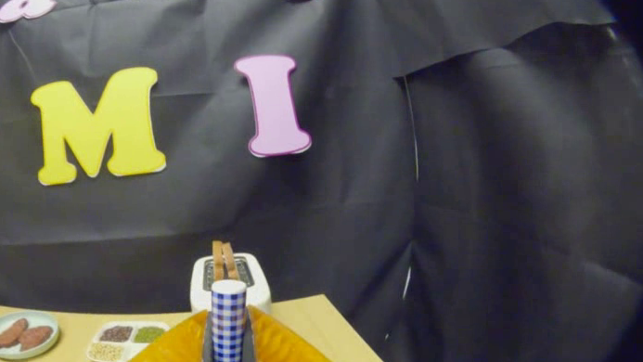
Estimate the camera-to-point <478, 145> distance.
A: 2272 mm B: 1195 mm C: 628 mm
C: 628 mm
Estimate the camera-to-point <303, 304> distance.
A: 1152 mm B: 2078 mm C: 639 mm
C: 639 mm
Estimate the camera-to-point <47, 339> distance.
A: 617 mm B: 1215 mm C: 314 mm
C: 314 mm
